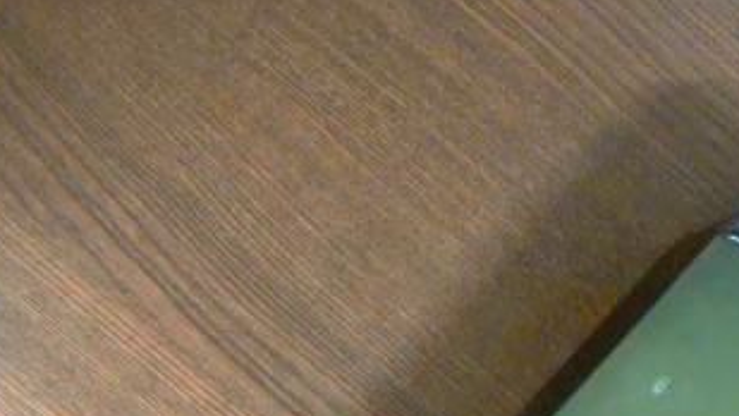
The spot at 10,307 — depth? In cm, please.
28.3 centimeters

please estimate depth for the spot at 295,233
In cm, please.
29.8 centimeters

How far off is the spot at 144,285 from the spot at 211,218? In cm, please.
3.6 centimeters

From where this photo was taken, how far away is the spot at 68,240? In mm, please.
288 millimeters

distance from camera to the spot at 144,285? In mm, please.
290 millimeters

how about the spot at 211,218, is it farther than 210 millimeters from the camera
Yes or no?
yes

